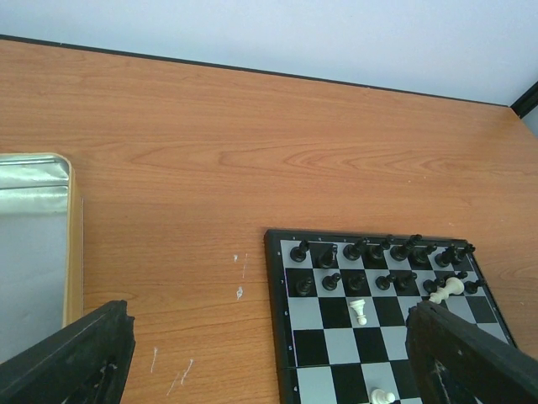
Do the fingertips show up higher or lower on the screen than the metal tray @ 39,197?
In the frame, the fingertips appear lower than the metal tray @ 39,197.
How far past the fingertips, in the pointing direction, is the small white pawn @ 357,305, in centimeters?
Around 18.6 centimeters to go.
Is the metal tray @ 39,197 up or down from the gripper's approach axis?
Go down.
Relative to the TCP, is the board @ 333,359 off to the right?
Yep
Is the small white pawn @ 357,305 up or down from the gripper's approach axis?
It's down.
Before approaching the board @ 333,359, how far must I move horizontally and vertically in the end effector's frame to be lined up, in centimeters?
It's 5.9 centimeters to the right and 18.8 centimeters down in the gripper's frame.
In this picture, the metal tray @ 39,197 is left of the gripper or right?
left
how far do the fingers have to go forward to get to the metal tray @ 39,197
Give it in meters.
Something like 0.229 meters.
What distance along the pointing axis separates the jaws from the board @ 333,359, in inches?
About 5.7 inches along the axis.
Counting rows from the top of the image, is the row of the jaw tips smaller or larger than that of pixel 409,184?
The row number is larger for the jaw tips.
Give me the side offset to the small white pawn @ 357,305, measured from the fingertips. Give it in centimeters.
Approximately 8.8 centimeters to the right.
